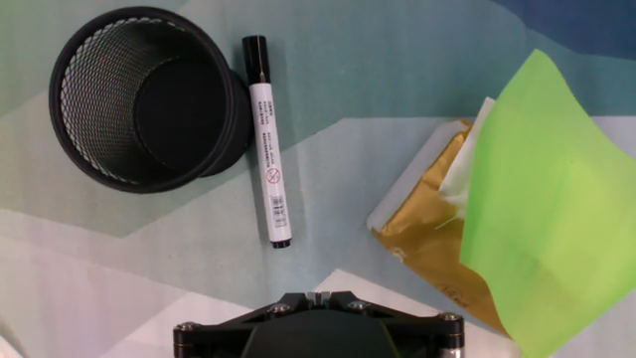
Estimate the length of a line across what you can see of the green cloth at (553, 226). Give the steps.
Actual size ≈ 13.1 cm
Edge pixels: (480, 135), (615, 302)
Size in pixels = √((615 - 480)² + (302 - 135)²) = 215 px
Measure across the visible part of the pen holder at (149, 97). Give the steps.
Actual size ≈ 8.9 cm
Edge pixels: (55, 131), (229, 69)
Size in pixels = √((229 - 55)² + (131 - 69)²) = 185 px
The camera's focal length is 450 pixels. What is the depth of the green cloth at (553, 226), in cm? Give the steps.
Distance = focal length · actual size / size in pixels = 450 · 13.1 / 215 = 27.4 cm
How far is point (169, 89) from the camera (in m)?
0.309
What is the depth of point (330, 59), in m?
0.314
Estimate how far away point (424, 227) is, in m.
0.269
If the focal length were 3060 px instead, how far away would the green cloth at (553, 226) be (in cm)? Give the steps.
Distance = focal length · actual size / size in pixels = 3060 · 13.1 / 215 = 186.4 cm
